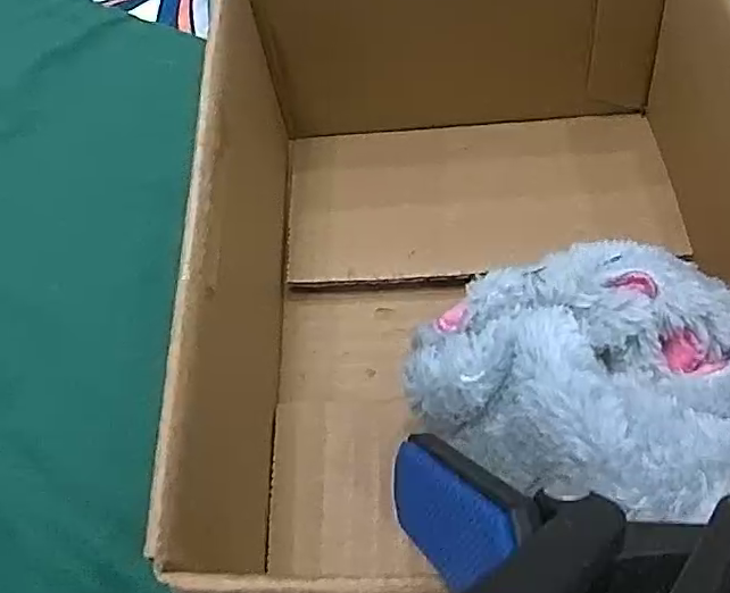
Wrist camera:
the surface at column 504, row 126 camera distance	0.312 m.
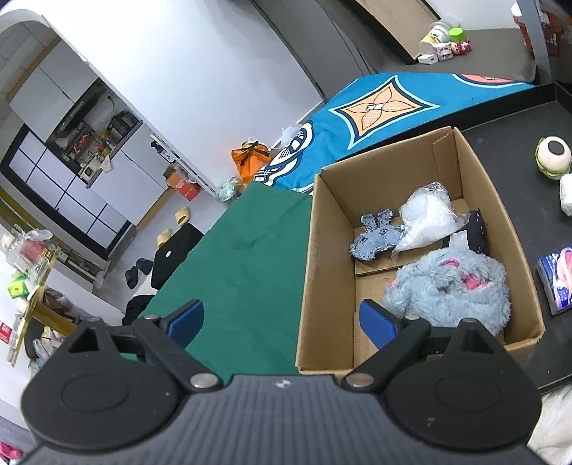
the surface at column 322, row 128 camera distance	0.517 m.
